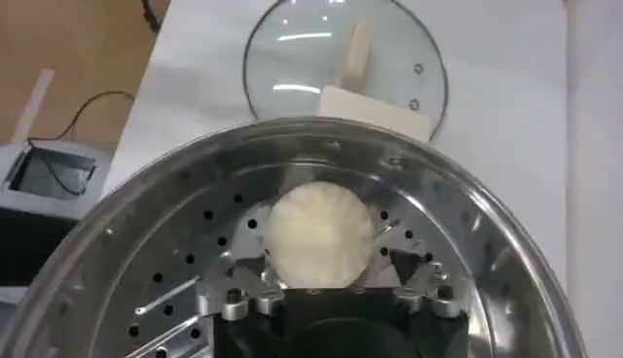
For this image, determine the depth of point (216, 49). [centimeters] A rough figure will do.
Roughly 44 cm.

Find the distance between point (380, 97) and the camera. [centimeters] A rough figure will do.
Roughly 43 cm.

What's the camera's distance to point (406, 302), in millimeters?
Roughly 125 mm.

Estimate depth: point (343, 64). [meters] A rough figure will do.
Roughly 0.39 m.

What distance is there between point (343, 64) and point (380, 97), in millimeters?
Roughly 71 mm.

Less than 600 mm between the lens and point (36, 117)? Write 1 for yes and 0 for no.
0

